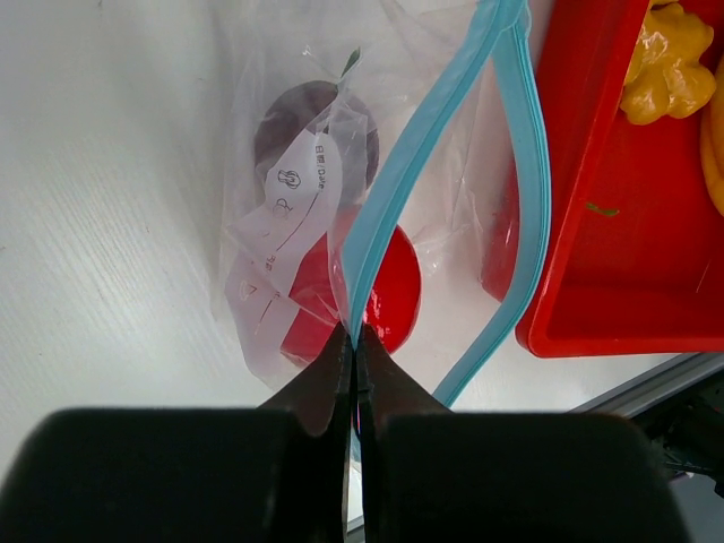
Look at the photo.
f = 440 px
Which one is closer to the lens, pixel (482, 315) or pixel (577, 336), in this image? Pixel (577, 336) is closer to the camera.
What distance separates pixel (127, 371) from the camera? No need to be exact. Maybe 258 mm.
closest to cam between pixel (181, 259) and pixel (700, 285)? Should be pixel (181, 259).
